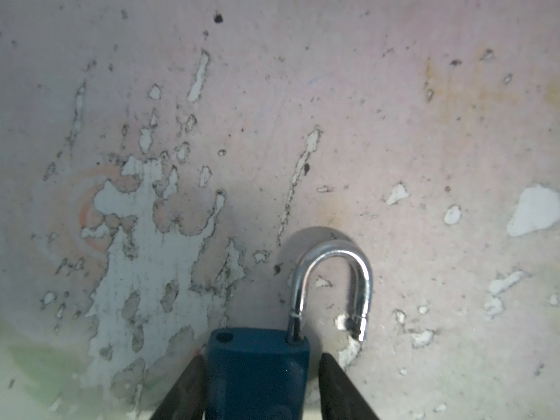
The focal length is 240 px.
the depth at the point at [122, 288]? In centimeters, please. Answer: 8.6cm
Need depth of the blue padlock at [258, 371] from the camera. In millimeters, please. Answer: 78mm
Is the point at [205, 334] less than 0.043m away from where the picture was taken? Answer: no
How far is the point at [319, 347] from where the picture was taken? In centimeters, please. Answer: 9.5cm
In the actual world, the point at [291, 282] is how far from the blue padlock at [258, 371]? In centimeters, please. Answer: 3.1cm
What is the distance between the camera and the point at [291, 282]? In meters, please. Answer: 0.092m
